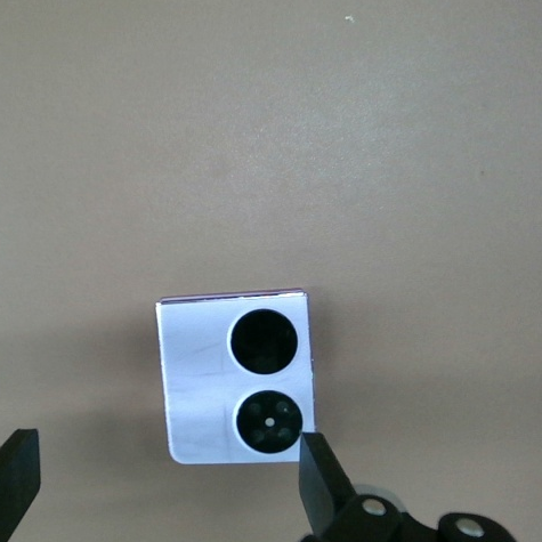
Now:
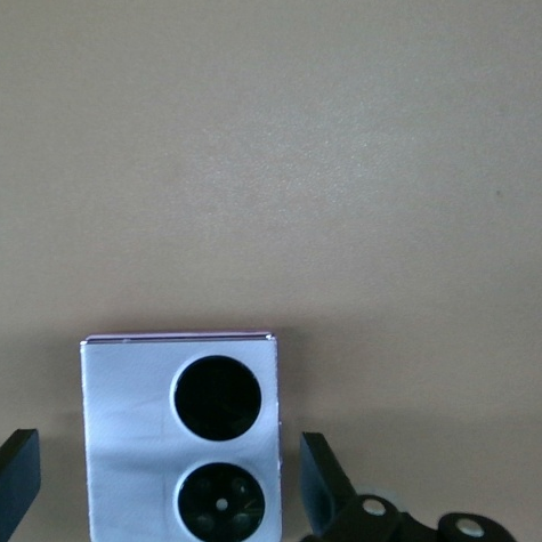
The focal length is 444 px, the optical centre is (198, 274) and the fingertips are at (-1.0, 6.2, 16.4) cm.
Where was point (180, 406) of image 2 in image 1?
[235, 349]
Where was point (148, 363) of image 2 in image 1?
[209, 317]
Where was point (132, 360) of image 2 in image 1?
[197, 315]
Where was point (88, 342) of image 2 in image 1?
[162, 303]
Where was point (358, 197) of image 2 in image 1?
[369, 182]
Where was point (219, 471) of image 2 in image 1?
[267, 397]
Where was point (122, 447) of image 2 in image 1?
[191, 382]
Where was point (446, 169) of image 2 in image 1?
[439, 155]
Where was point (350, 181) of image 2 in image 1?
[362, 169]
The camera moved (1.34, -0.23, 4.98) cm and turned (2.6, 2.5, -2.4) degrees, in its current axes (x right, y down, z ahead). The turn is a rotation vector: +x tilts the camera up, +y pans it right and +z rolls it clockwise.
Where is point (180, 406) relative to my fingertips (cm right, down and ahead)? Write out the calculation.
In image 1: (235, 349)
Lens distortion: small
With the camera's turn undone = (235, 349) rotated by (-2.6, -2.5, 2.4) degrees = (212, 371)
Disparity in y = 371 - 406 = -35 px
Pixels from centre = 371 - 274 = 97 px
Depth = (focal length · move down - pixels from centre · move ahead) / disparity = (444 · (-0.23) - 97 · 4.98) / (-35) = (-102.12 - 483.06) / (-35) = -585.18 / (-35) = 16.7 cm
Right of the camera = (x - centre x) · depth / focal length = (180 - 198) · 16.7 / 444 = -0.7 cm
Down from the camera = (y - centre y) · depth / focal length = (406 - 274) · 16.7 / 444 = 5.0 cm
Offset = (right, down, depth) - fingertips = (-0.7, 5.0, 16.7) - (-1.0, 6.2, 16.4) = (0.3, -1.2, 0.3) cm
Would closing now pinch that exact spot? maybe
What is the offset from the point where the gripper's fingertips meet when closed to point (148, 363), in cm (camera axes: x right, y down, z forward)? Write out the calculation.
In image 1: (209, 317)
Lens distortion: small
With the camera's turn undone = (209, 317) rotated by (-2.6, -2.5, 2.4) degrees = (187, 337)
Disparity in x = 187 - 148 = 39 px
Pixels from centre = 187 - 198 = -11 px
Depth = (focal length · move right - pixels from centre · move ahead) / disparity = (444 · 1.34 - (-11) · 4.98) / 39 = (594.96 - (-54.78)) / 39 = 649.74 / 39 = 16.7 cm
Right of the camera = (x - centre x) · depth / focal length = (148 - 198) · 16.7 / 444 = -1.9 cm
Down from the camera = (y - centre y) · depth / focal length = (363 - 274) · 16.7 / 444 = 3.3 cm
Offset = (right, down, depth) - fingertips = (-1.9, 3.3, 16.7) - (-1.0, 6.2, 16.4) = (-0.9, -2.9, 0.3) cm
Would closing now pinch that exact spot? no
